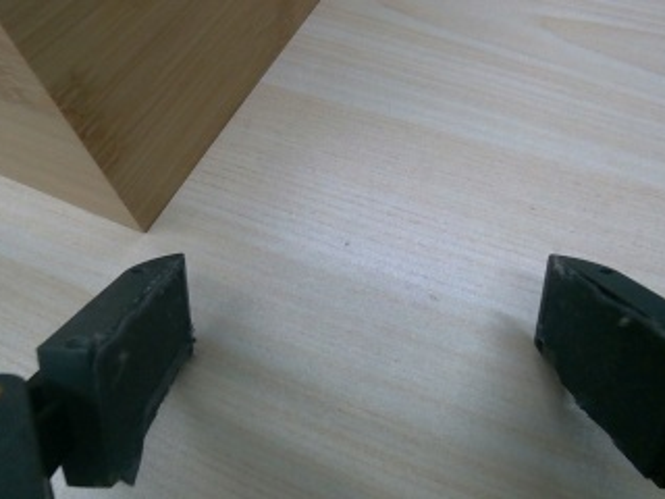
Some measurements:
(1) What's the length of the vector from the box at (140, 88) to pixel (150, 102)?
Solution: 0.5 cm
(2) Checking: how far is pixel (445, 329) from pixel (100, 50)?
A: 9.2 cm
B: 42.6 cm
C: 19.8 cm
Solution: A: 9.2 cm
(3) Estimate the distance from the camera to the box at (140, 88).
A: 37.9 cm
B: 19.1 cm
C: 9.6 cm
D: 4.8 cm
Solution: C: 9.6 cm
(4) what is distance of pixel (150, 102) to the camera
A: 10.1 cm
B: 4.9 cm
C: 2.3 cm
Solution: A: 10.1 cm
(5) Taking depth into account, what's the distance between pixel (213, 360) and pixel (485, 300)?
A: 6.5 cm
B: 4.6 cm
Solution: A: 6.5 cm
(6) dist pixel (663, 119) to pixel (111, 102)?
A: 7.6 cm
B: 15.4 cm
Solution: B: 15.4 cm
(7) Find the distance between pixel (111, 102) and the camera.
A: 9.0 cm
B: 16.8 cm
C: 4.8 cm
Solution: A: 9.0 cm
